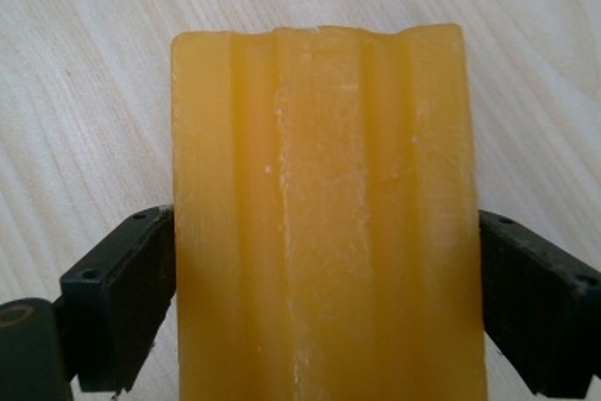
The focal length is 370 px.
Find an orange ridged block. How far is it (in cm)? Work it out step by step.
Position in the image: (327, 215)
Endpoints: (175, 219), (476, 212)
Size in pixels = sqrt((476 - 175)^2 + (219 - 212)^2) = 301 px
Physical size: about 6.4 cm
Depth = focal length * physical size / size in pixels = 370 * 6.4 / 301 = 7.9 cm
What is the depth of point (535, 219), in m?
0.115
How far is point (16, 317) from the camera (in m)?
0.060
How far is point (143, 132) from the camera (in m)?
0.113
